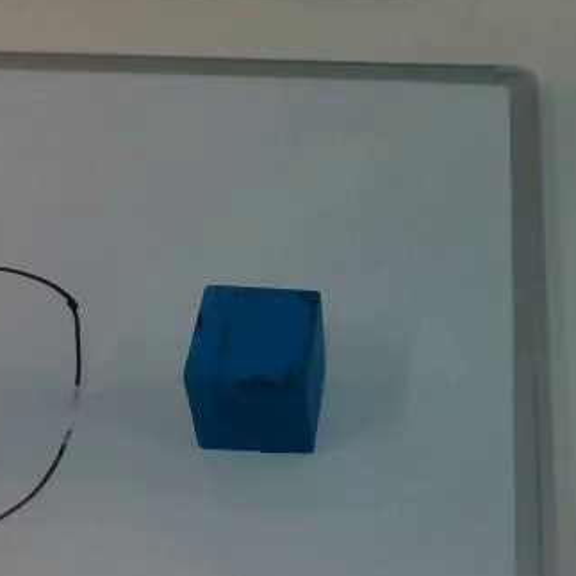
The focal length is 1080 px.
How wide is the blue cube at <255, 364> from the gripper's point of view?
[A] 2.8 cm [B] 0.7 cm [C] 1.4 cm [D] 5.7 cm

D

